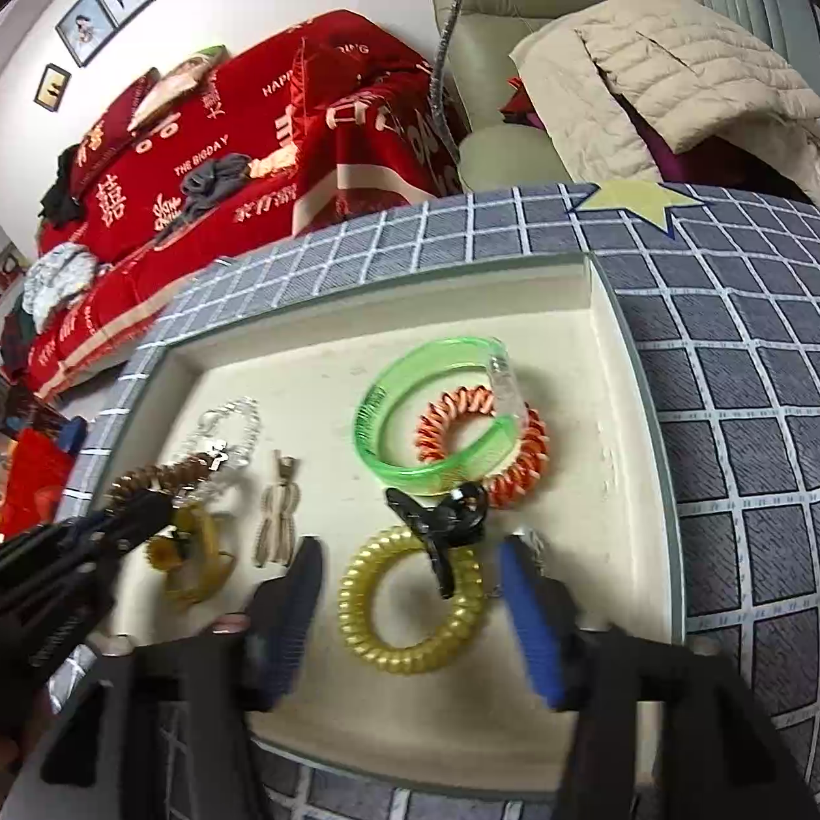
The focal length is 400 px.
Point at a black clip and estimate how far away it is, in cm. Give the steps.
Location: (454, 522)
Endpoints: (422, 540), (487, 502)
Size in the image = √((487 - 422)² + (540 - 502)²) = 75 px
True size ≈ 2.4 cm
Distance = focal length × true size / size in the image = 400 × 2.4 / 75 = 12.8 cm
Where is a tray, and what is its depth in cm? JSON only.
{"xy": [469, 728], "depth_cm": 10.9}
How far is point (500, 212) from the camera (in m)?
0.268
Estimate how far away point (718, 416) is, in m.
0.137
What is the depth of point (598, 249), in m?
0.215
